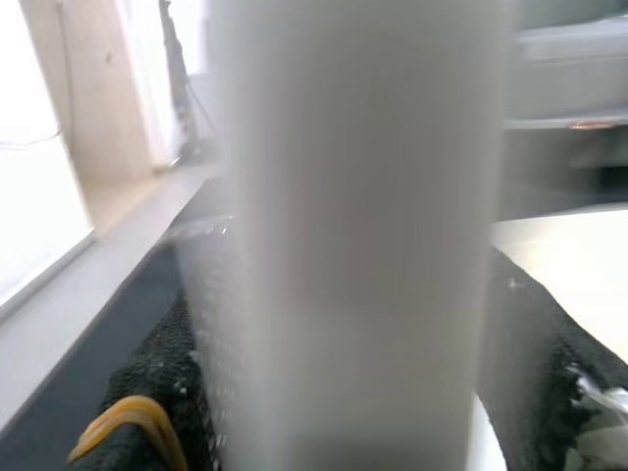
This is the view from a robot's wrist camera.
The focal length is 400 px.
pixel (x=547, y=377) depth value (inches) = 2.5
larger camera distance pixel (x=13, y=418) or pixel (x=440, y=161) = pixel (x=13, y=418)
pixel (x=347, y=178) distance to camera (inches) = 2.5
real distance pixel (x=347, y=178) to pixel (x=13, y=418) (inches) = 12.4
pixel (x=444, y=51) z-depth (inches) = 2.4
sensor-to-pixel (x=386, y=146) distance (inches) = 2.5
